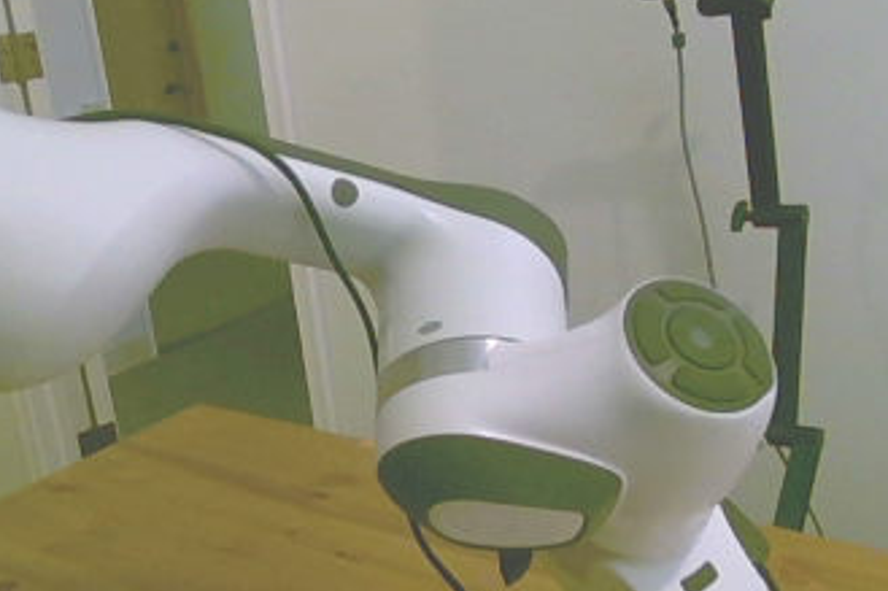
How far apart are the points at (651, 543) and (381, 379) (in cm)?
15.5
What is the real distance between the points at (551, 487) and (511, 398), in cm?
4.2
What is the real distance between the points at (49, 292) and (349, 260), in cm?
18.9
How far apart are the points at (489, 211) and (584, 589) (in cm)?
24.1
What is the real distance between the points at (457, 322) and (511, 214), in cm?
7.3
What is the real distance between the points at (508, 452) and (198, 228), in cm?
16.3
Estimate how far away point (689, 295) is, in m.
0.46
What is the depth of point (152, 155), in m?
0.43
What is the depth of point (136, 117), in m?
0.46
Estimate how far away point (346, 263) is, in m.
0.54
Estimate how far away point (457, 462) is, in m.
0.46
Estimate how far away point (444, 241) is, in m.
0.52
